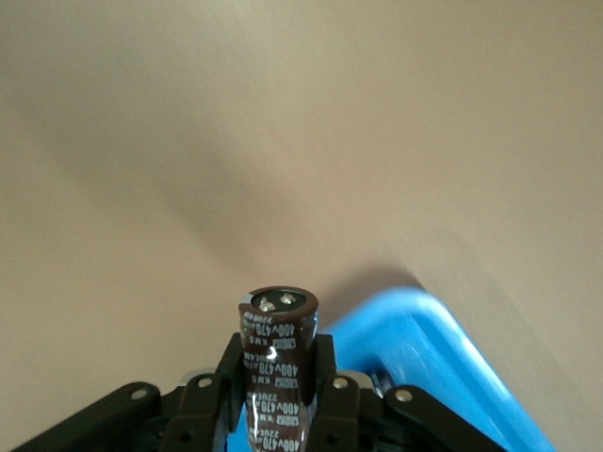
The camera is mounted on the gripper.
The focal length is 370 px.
Tell me which of the surface at (43, 149) and the dark brown capacitor seen at (275, 378) sits nearer to the lens.
The dark brown capacitor seen at (275, 378).
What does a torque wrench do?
It tightens a bolt or nut to a chosen torque.
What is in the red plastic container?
The plastic container is blue, not red.
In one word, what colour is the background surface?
Beige
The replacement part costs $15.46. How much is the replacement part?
The replacement part costs $15.46.
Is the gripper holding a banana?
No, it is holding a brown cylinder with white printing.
